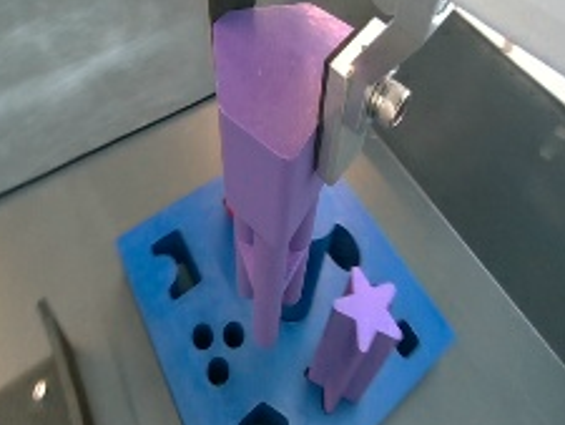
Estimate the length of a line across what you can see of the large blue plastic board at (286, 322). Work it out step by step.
Actual size ≈ 22.6 cm
Edge pixels: (173, 391), (397, 256)
Size in the image = √((397 − 173)² + (391 − 256)²) = 262 px
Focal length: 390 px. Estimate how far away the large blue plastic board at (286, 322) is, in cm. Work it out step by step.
Distance = focal length × actual size / size in the image = 390 × 22.6 / 262 = 33.6 cm
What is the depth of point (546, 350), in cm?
40.2
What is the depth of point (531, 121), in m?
0.383
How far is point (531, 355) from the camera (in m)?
0.398
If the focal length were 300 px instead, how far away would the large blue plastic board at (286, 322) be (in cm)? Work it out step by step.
Distance = focal length × actual size / size in the image = 300 × 22.6 / 262 = 25.9 cm
